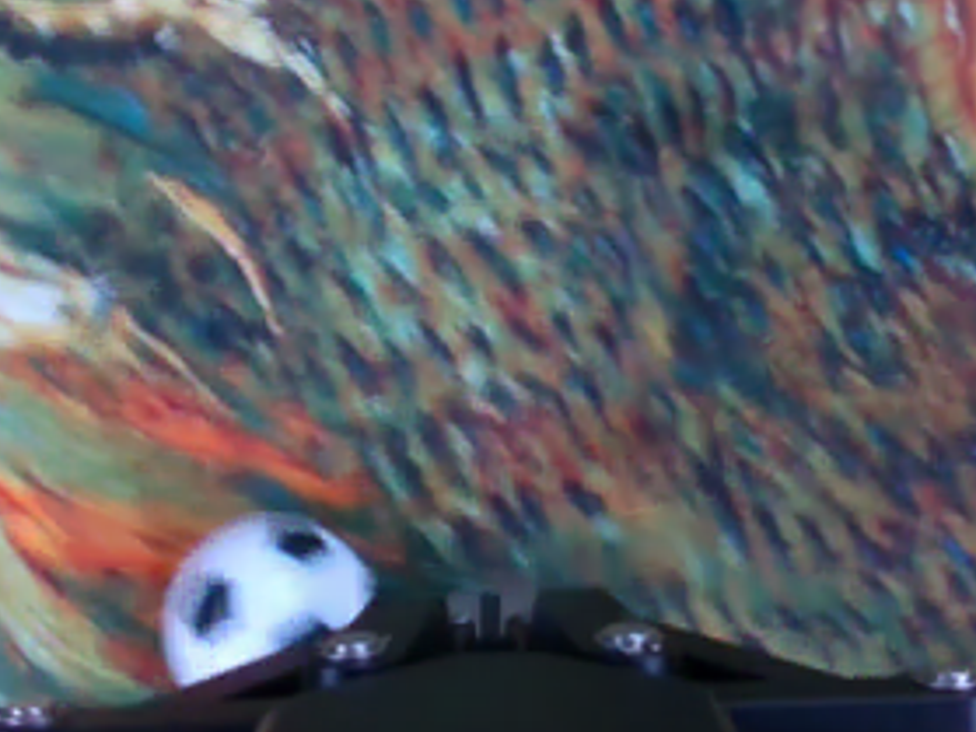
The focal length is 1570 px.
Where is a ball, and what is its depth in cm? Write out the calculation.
Pixel: (274, 586)
Edges: (163, 624), (352, 550)
Size in the image = √((352 − 163)² + (624 − 550)²) = 203 px
Physical size ≈ 3.3 cm
Distance = focal length × physical size ÷ size in the image = 1570 × 3.3 ÷ 203 = 25.5 cm
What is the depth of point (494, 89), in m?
0.288
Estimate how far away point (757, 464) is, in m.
0.293
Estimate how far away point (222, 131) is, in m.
0.288
